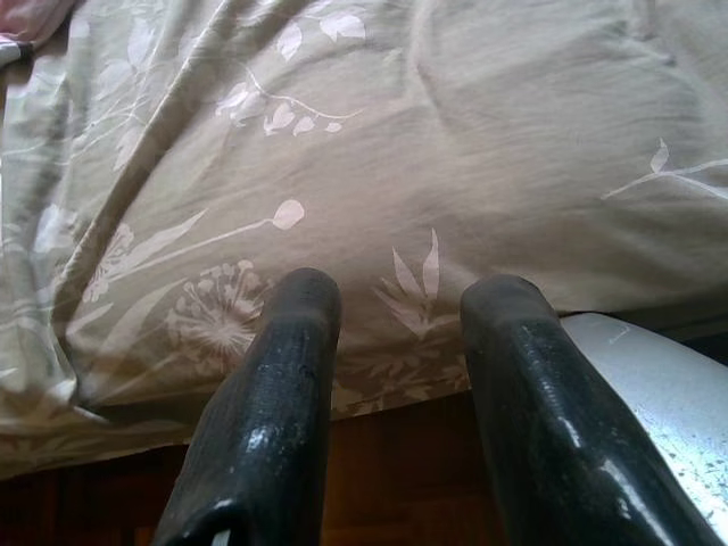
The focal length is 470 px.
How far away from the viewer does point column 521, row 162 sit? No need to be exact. Its depth is about 27 centimetres.
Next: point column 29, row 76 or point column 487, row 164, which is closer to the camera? Point column 487, row 164 is closer.
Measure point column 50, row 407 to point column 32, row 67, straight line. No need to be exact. I'd say 29 centimetres.
